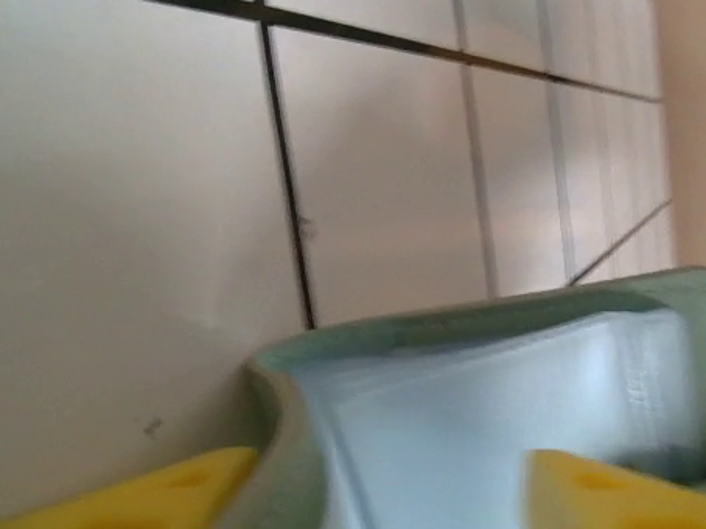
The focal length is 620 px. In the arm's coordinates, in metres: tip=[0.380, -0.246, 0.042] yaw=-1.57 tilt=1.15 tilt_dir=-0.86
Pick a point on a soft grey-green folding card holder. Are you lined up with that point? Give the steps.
Soft grey-green folding card holder: pixel (377, 512)
Where the gripper would land if it went straight down: (332, 470)
Offset right in the image ~ 0.016 m
Offset up in the image ~ -0.010 m
Image right, in the arm's axes = (cos(yaw), sin(yaw)) = (cos(-1.57), sin(-1.57)) = (0.001, -1.000)
Image up, in the arm's axes = (-sin(yaw), cos(yaw)) = (1.000, 0.001)
Move = offset right * image right + offset up * image up = 0.016 * (0.001, -1.000) + (-0.010) * (1.000, 0.001) = (-0.010, -0.016) m
Target = tip + move = (0.380, -0.246) + (-0.010, -0.016) = (0.370, -0.262) m
Distance to move = sqrt((-0.010)**2 + (-0.016)**2) = 0.019 m
Lined up (within 0.02 m)? 0.019 < 0.02, so yes
